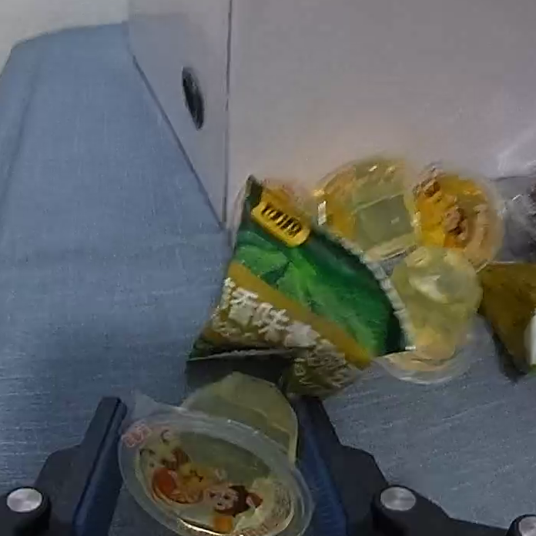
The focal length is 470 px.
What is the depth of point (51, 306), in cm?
16.8
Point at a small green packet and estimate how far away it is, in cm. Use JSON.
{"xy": [299, 293], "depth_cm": 12.4}
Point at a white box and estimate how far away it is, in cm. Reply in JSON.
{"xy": [346, 29], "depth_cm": 13.5}
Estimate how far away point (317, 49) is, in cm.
13.8
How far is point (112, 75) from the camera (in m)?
0.294
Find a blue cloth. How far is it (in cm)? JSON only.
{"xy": [68, 273], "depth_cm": 17.9}
